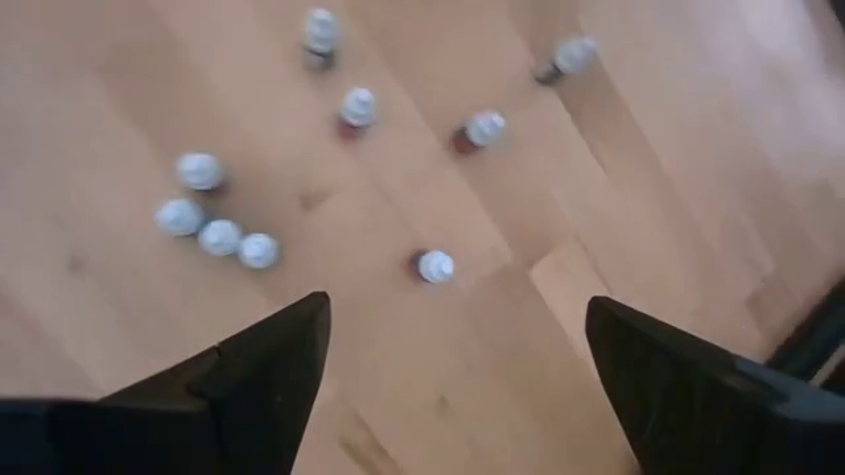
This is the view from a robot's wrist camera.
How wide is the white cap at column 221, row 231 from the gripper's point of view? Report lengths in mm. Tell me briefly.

The white cap at column 221, row 231 has a width of 17 mm.

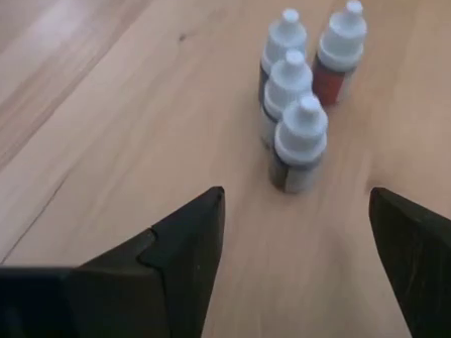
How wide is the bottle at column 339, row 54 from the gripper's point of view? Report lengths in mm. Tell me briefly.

The bottle at column 339, row 54 has a width of 17 mm.

